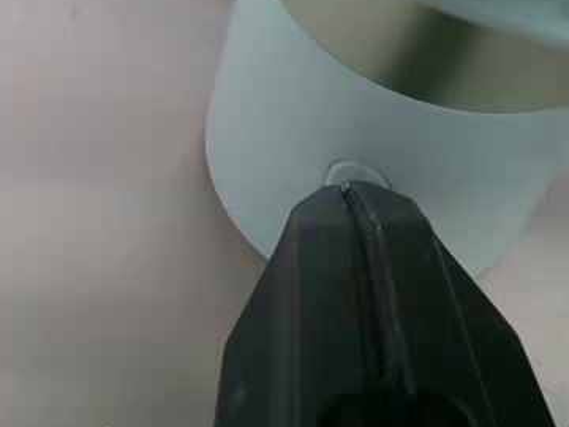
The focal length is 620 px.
Given pixel (x=342, y=132) and pixel (x=52, y=244), the farther one from the lens is pixel (x=52, y=244).
Pixel (x=471, y=326) lies at roughly 6 centimeters from the camera.
Between pixel (x=492, y=348) and pixel (x=242, y=125), the one closer to the camera is pixel (x=492, y=348).
In camera coordinates, pixel (x=174, y=245) has a depth of 13 centimeters.
A string stretched from pixel (x=342, y=132) to pixel (x=174, y=245) would measure 5 centimeters.
Measured point to point, pixel (x=492, y=348) and pixel (x=242, y=125) are 6 centimeters apart.
Looking through the camera, pixel (x=424, y=239) is about 8 centimeters away.
